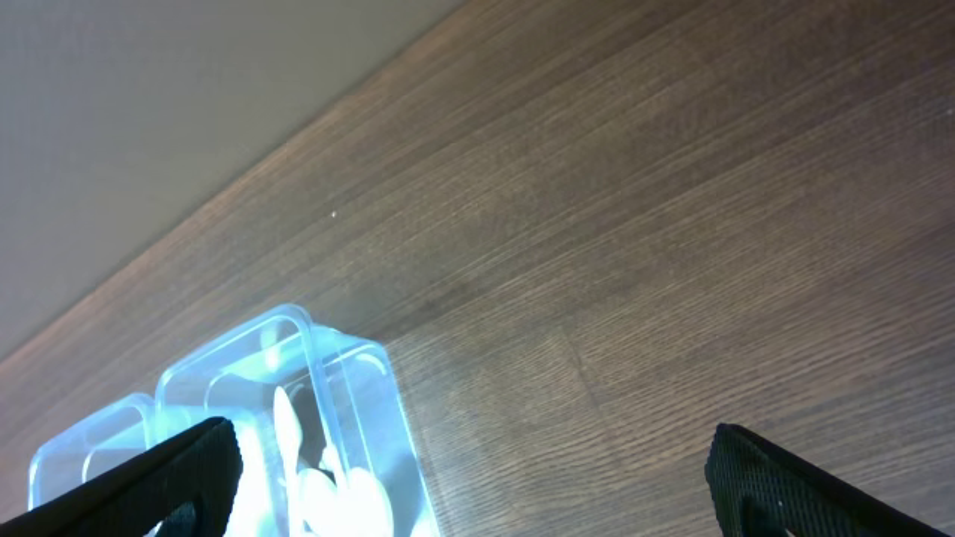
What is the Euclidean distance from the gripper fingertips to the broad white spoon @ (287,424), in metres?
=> Approximately 0.332 metres.
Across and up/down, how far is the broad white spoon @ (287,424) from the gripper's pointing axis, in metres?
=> 0.148 metres to the left / 0.199 metres down.
